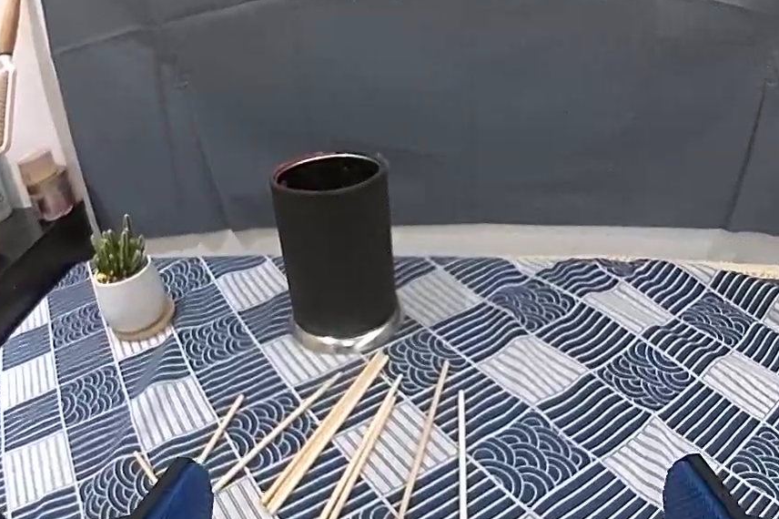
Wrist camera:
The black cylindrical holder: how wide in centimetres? approx. 9.9cm
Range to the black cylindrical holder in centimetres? approx. 46.1cm
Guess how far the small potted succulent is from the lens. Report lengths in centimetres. approx. 53.3cm
